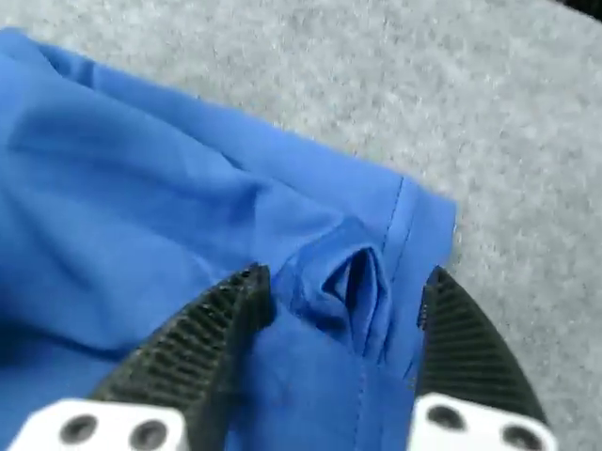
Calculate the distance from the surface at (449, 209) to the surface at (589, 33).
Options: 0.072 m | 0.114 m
0.114 m
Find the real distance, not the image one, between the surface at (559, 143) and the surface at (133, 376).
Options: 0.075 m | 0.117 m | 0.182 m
0.182 m
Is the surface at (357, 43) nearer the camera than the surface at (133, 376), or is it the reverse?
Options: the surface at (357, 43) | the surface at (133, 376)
the surface at (133, 376)
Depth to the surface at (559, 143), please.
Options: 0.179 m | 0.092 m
0.179 m
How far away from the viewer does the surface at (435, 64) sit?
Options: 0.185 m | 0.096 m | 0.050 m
0.185 m
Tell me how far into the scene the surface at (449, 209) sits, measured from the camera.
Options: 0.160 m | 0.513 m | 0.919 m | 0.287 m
0.160 m
